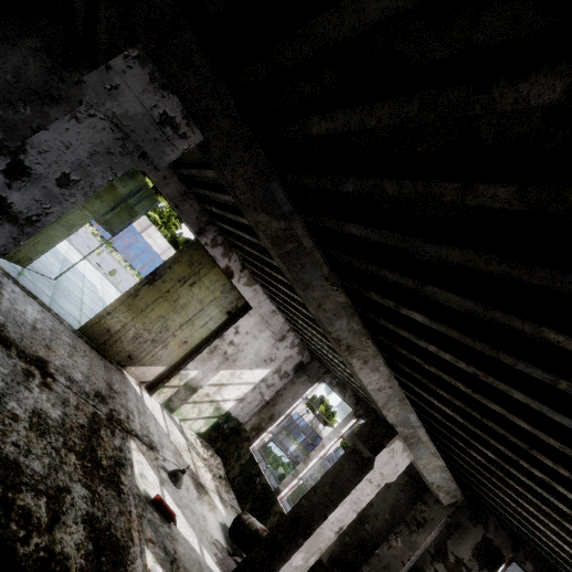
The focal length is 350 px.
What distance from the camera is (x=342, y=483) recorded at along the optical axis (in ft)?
19.0

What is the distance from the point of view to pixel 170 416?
10602mm

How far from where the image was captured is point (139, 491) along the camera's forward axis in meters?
6.36

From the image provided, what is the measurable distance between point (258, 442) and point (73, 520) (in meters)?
7.42

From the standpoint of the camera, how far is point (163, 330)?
10251mm

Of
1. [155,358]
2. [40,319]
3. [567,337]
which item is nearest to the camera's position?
[567,337]

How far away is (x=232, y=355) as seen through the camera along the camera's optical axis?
11.2 meters

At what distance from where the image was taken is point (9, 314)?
686cm

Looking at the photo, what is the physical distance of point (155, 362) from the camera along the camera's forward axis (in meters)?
10.4

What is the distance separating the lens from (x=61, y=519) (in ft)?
14.6

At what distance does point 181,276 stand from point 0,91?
5.54 m

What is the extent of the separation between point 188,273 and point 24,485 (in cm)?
639

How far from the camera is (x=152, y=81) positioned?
109 inches

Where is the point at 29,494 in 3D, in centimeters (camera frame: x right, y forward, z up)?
(-305, 429, -246)

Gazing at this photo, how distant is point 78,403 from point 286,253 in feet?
17.8

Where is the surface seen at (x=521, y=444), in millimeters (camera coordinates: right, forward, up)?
(2446, 3756, -1636)

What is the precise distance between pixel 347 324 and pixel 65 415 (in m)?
5.05

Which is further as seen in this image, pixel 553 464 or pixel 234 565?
pixel 234 565

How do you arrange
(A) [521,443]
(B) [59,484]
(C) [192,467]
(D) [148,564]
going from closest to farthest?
(A) [521,443] → (B) [59,484] → (D) [148,564] → (C) [192,467]

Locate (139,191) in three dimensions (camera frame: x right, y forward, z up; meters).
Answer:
(-4.18, 9.97, 2.71)

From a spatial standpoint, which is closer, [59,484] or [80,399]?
[59,484]

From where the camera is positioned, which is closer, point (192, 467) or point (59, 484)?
point (59, 484)

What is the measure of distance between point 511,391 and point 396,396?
8.19 ft
